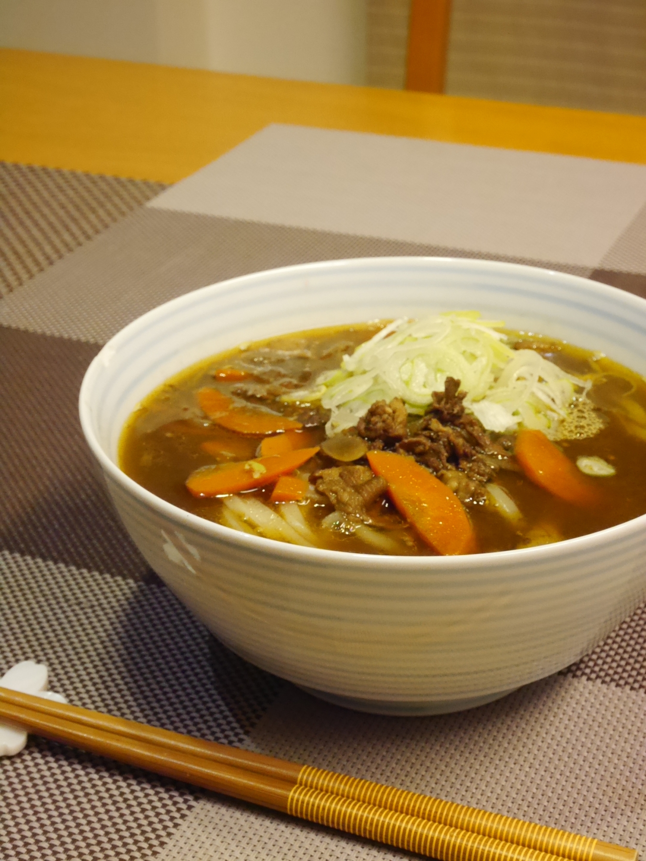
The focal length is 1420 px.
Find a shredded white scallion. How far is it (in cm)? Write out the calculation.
Pixel: (442, 357)
Endpoints: (292, 393), (586, 383)
Apparent size = √((586 - 292)² + (393 - 383)²) = 294 px
True size ≈ 9.2 cm
Depth = focal length × true size / apparent size = 1420 × 9.2 / 294 = 44.4 cm
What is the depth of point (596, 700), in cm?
38.9
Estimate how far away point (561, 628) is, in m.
0.346
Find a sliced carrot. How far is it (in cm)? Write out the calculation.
Pixel: (244, 473)
Endpoints: (187, 487), (315, 453)
Apparent size = √((315 - 187)² + (487 - 453)²) = 132 px
True size ≈ 3.7 cm
Depth = focal length × true size / apparent size = 1420 × 3.7 / 132 = 39.8 cm
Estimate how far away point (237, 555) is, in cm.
33.3
